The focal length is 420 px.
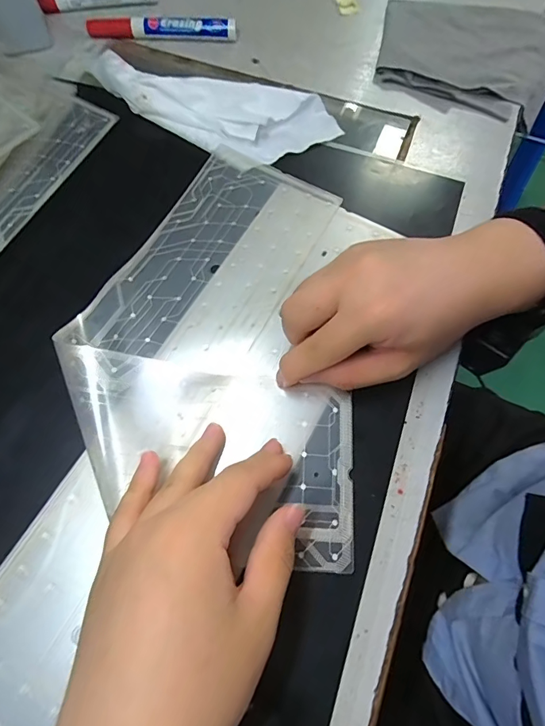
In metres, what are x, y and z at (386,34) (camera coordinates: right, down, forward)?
(0.109, -0.315, 0.404)

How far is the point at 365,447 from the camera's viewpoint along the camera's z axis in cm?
25.7

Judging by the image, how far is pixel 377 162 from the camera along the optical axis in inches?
13.77

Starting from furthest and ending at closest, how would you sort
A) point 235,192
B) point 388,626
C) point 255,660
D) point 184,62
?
point 184,62 > point 235,192 > point 388,626 > point 255,660

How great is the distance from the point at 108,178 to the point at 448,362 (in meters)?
0.292

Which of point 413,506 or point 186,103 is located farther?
point 186,103

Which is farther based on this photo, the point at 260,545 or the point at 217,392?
the point at 217,392

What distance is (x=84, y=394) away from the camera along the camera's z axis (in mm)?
236

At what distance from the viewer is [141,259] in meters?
0.307

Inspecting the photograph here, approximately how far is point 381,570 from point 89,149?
364mm

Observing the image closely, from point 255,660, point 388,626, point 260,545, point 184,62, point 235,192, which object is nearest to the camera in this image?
point 255,660

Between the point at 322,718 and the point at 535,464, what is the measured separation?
33.5cm

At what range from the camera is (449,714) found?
368 mm

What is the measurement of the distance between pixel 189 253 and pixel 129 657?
0.247 metres

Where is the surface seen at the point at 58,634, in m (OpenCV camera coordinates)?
(-0.112, 0.143, 0.221)

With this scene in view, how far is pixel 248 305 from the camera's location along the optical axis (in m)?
0.295

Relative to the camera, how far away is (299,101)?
357 millimetres

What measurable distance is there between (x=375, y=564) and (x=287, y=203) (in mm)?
258

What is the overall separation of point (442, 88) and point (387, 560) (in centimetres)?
39.9

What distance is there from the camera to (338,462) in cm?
25.3

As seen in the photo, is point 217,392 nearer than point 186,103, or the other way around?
point 217,392

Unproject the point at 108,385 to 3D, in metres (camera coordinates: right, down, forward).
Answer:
(-0.093, 0.013, 0.239)

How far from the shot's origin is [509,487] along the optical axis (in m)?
0.421
